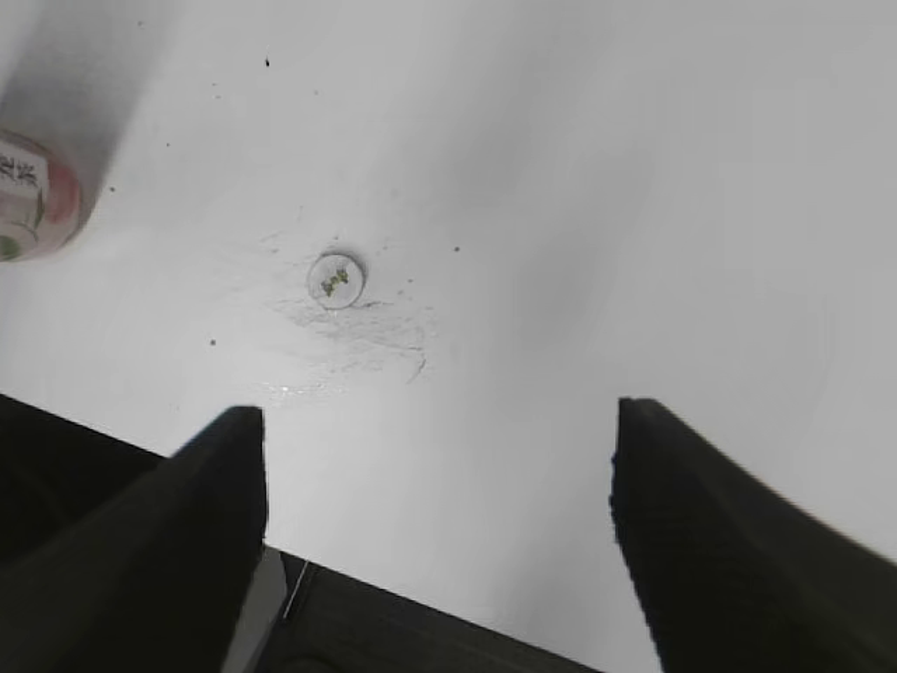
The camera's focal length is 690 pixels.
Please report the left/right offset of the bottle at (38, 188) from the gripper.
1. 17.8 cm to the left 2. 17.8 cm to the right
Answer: 1.
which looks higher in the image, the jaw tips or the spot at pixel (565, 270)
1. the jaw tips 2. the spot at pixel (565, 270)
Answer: 2.
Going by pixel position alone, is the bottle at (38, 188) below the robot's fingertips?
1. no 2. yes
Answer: 1.
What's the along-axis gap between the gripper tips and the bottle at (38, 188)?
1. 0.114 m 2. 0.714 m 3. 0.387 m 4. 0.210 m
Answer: 4.
